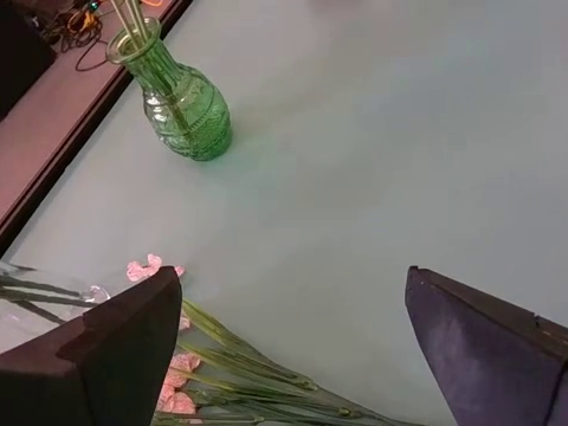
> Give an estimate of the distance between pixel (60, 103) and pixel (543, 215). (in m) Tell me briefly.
Best guess: 2.506m.
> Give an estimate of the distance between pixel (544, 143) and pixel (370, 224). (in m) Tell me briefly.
Best guess: 0.141m.
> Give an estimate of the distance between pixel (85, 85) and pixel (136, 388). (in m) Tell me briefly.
Best guess: 2.522m.
